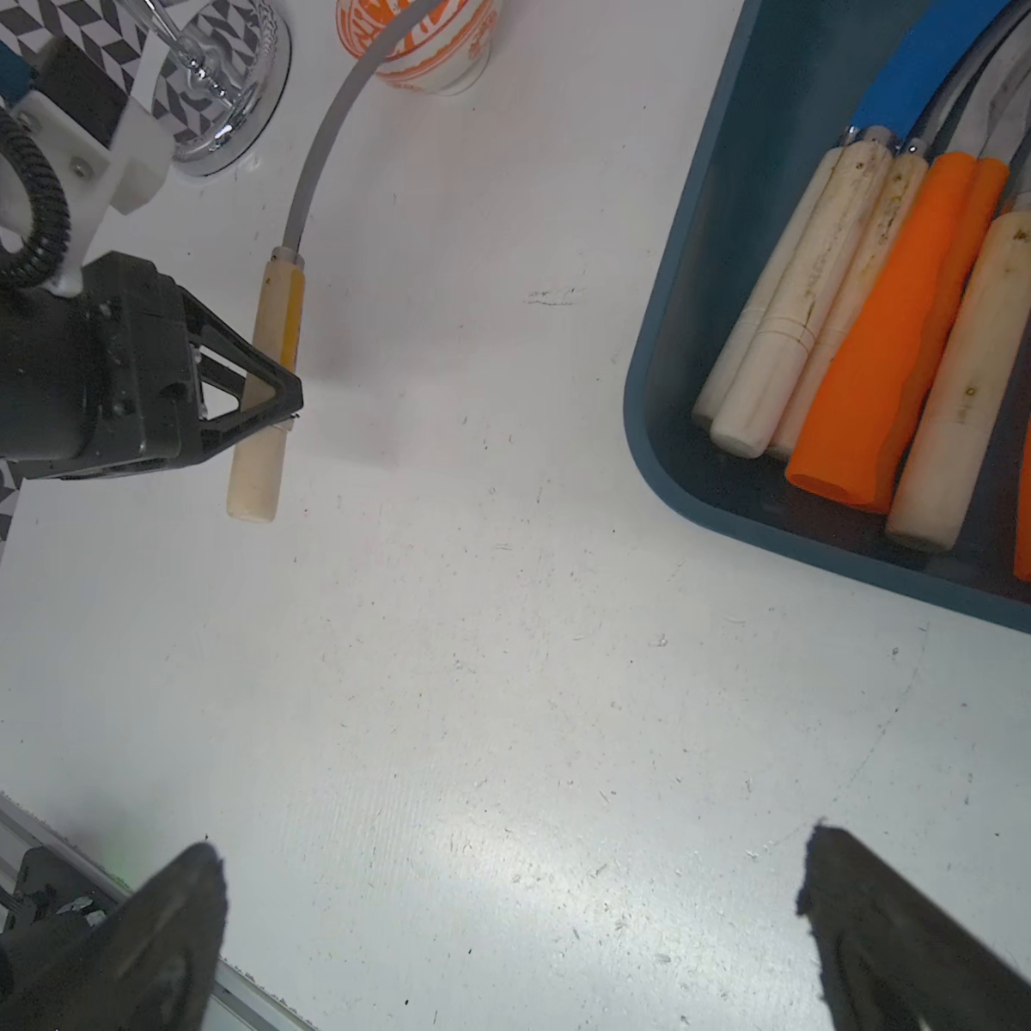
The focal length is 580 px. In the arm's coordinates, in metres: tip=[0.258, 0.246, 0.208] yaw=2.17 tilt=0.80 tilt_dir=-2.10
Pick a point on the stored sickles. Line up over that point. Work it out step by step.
Stored sickles: pixel (948, 357)
Spot straight below the gripper: (641, 741)
Error right in the image: about 0.132 m
Error up in the image: about 0.145 m
Image right, in the arm's axes = (cos(yaw), sin(yaw)) = (cos(2.17), sin(2.17)) = (-0.564, 0.826)
Image up, in the arm's axes = (-sin(yaw), cos(yaw)) = (-0.826, -0.564)
Move = error right * image right + error up * image up = 0.132 * (-0.564, 0.826) + 0.145 * (-0.826, -0.564) = (-0.194, 0.027) m
Target = tip + move = (0.258, 0.246) + (-0.194, 0.027) = (0.064, 0.273) m
Length of the move = sqrt((-0.194)^2 + 0.027^2) = 0.196 m
Lined up already (within 0.02 m)? 0.196 >= 0.02, so no
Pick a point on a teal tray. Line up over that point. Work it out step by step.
Teal tray: pixel (646, 428)
Spot straight below the gripper: (641, 741)
Error right in the image: about 0.020 m
Error up in the image: about 0.117 m
Image right, in the arm's axes = (cos(yaw), sin(yaw)) = (cos(2.17), sin(2.17)) = (-0.564, 0.826)
Image up, in the arm's axes = (-sin(yaw), cos(yaw)) = (-0.826, -0.564)
Move = error right * image right + error up * image up = 0.020 * (-0.564, 0.826) + 0.117 * (-0.826, -0.564) = (-0.108, -0.049) m
Target = tip + move = (0.258, 0.246) + (-0.108, -0.049) = (0.150, 0.197) m
Length of the move = sqrt((-0.108)^2 + (-0.049)^2) = 0.119 m
Lined up already (within 0.02 m)? 0.119 >= 0.02, so no
